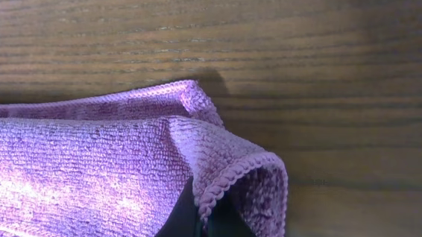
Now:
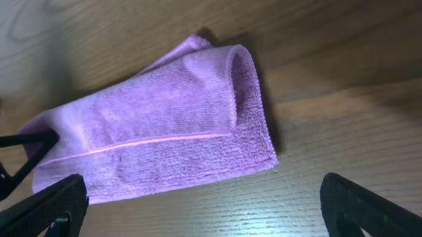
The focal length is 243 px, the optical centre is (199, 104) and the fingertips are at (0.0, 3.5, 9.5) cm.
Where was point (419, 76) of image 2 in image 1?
out of view
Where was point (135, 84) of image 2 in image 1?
[57, 135]
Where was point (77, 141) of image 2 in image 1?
out of view
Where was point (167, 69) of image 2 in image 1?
[134, 129]
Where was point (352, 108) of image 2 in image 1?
out of view
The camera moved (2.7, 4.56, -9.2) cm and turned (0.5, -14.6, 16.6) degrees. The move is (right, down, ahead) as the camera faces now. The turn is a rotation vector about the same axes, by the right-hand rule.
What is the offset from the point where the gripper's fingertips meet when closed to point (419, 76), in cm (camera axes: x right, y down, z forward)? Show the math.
Match in image 1: out of view, so can't triangulate
Estimated depth ~ 14.1 cm
Right of the camera ~ 12.9 cm
Down from the camera ~ -1.7 cm
From the fingertips = (right, down, depth) - fingertips = (12.9, -1.7, 14.1) - (0.0, 3.5, 9.5) = (12.9, -5.2, 4.6) cm
Between the fingers? no
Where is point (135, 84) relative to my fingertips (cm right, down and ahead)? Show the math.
Match in image 1: (57, 135)
Lens distortion: small
With the camera's turn undone = (57, 135) rotated by (-0.5, 14.6, -16.6) degrees = (143, 161)
Disparity in y = 161 - 84 = 77 px
Pixels from centre = 161 - 104 = 57 px
Depth = (focal length * move down - pixels from centre * move ahead) / disparity = (243 * 4.56 - 57 * (-9.2)) / 77 = (1108.08 - (-524.4)) / 77 = 1632.48 / 77 = 21.2 cm
Right of the camera = (x - centre x) * depth / focal length = (135 - 199) * 21.2 / 243 = -5.6 cm
Down from the camera = (y - centre y) * depth / focal length = (84 - 104) * 21.2 / 243 = -1.7 cm
From the fingertips = (right, down, depth) - fingertips = (-5.6, -1.7, 21.2) - (0.0, 3.5, 9.5) = (-5.6, -5.2, 11.7) cm
Between the fingers? no
